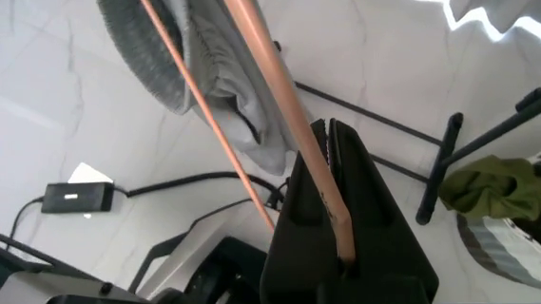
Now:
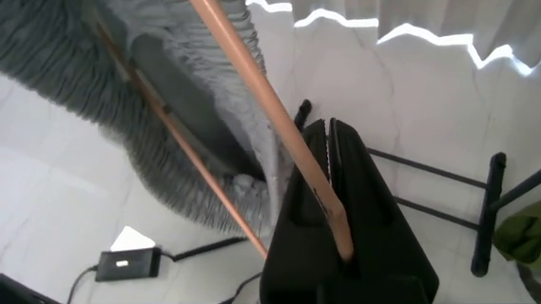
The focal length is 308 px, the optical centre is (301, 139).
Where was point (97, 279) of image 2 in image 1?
[43, 211]
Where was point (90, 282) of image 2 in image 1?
[36, 213]
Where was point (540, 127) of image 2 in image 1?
[498, 92]
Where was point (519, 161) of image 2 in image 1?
[474, 121]
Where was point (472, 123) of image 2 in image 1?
[437, 82]
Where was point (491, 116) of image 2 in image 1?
[455, 77]
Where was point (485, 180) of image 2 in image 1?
[441, 138]
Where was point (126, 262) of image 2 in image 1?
[76, 195]
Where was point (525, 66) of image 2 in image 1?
[495, 31]
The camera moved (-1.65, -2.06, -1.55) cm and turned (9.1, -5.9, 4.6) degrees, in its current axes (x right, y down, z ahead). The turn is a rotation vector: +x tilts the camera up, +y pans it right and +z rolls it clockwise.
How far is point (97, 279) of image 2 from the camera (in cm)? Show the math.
In image 1: (43, 211)
Lens distortion: small
Without the rotation = (43, 211) rotated by (-9.1, 5.9, -4.6) degrees = (89, 276)
Shift in x = 89 - 97 = -8 px, too small to triangulate
Estimated depth ~ 109.1 cm
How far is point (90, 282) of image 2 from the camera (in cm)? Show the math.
In image 1: (36, 213)
Lens distortion: small
Without the rotation = (36, 213) rotated by (-9.1, 5.9, -4.6) degrees = (83, 279)
Shift in x = 83 - 90 = -7 px, too small to triangulate
Estimated depth ~ 113.7 cm
